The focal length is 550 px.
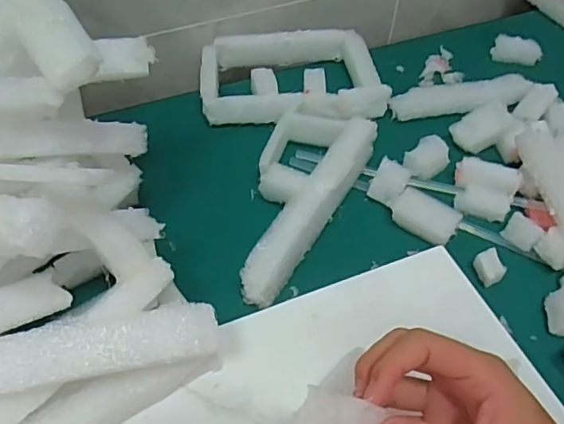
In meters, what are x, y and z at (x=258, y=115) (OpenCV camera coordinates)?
(-0.023, -0.093, 0.533)

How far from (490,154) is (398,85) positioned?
12.4 centimetres

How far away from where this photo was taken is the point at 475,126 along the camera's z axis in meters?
0.518

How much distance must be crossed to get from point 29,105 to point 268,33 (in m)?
0.340

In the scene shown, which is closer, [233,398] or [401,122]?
[233,398]

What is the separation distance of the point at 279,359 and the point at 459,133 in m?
0.286

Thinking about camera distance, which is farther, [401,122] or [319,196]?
[401,122]

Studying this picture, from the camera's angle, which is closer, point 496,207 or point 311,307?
point 311,307

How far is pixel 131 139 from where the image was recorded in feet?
1.248

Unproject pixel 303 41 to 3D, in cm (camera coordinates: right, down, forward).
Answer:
(2.3, -18.4, 59.5)

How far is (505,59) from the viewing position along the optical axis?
62.3 centimetres

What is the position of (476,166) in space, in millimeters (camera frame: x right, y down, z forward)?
(173, -40, 488)

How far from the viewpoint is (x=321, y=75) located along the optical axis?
1.838ft

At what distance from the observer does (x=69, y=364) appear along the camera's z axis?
0.293 meters

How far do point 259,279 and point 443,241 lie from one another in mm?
160

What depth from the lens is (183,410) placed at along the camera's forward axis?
0.363 m

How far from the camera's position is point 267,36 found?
23.24 inches

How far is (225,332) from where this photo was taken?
400mm

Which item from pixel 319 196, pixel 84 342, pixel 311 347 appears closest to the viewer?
pixel 84 342

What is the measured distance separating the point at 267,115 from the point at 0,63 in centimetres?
26.9

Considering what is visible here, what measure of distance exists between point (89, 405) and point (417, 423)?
19.7 centimetres

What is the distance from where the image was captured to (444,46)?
631 mm

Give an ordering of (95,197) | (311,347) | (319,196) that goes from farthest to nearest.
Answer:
(319,196) > (311,347) > (95,197)
